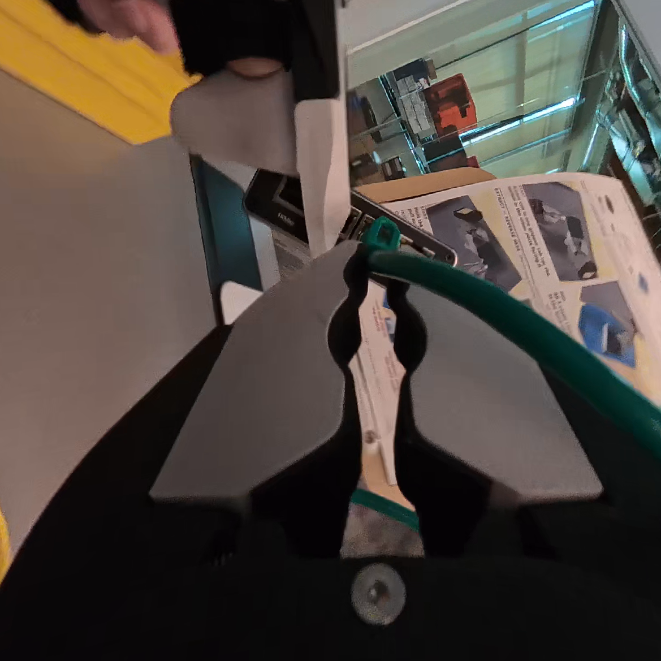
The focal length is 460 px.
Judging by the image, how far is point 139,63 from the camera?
35.1 centimetres

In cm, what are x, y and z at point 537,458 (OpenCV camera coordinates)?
(3.2, 1.9, 6.8)

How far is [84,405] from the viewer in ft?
1.139

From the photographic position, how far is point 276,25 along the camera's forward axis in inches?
5.35

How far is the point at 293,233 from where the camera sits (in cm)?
17.9

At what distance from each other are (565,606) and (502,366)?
41 millimetres

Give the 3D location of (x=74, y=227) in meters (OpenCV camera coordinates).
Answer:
(-0.195, -0.086, 0.376)

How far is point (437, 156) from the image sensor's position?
172.28 inches

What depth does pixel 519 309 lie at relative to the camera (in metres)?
0.074

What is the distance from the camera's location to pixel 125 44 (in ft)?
1.092

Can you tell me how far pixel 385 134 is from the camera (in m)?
4.495

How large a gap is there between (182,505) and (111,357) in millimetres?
338

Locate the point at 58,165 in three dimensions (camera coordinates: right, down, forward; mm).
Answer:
(-210, -134, 375)

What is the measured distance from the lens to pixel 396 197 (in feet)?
1.637
